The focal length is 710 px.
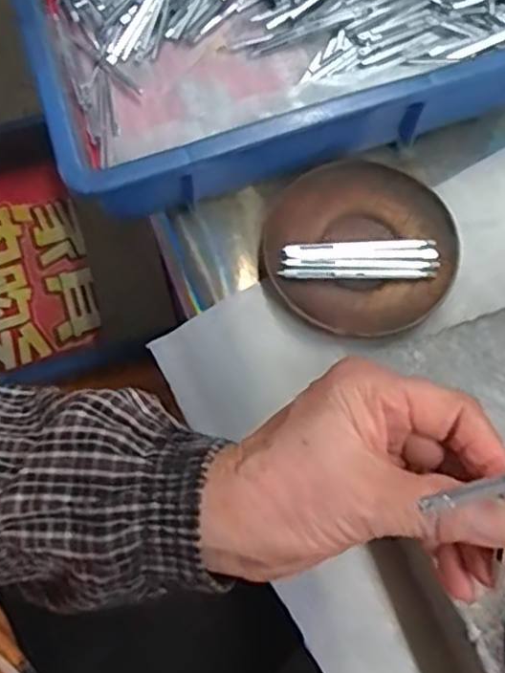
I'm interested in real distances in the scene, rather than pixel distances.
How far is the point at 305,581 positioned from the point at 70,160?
9.75 inches

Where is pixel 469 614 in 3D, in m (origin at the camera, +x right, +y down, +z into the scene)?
(0.091, 0.115, 0.329)

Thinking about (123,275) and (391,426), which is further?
(123,275)

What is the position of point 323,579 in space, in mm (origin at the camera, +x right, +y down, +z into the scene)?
(34, 116, 374)

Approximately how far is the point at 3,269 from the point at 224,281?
381 mm

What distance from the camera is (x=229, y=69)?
0.48 m

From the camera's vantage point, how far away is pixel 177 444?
28.4 centimetres

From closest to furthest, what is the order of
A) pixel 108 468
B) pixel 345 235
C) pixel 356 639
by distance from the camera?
pixel 108 468 < pixel 356 639 < pixel 345 235

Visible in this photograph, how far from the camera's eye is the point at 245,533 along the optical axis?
0.26 meters

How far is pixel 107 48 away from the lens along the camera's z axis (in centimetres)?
48.5

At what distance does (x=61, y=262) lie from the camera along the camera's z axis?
739 mm

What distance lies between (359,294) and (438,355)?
7.7 cm

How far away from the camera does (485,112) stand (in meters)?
0.47

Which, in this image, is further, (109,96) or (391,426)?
(109,96)

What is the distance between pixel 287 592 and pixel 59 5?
0.41m

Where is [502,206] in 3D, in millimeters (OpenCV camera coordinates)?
(160, -85, 457)

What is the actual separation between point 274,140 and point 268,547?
0.23 meters

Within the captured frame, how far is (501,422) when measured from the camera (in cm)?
35.1

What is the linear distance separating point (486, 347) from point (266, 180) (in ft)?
0.57

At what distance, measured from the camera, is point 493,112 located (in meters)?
0.47

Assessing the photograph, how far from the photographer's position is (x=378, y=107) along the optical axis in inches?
16.11

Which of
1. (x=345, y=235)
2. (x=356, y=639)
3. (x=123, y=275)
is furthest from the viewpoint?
(x=123, y=275)
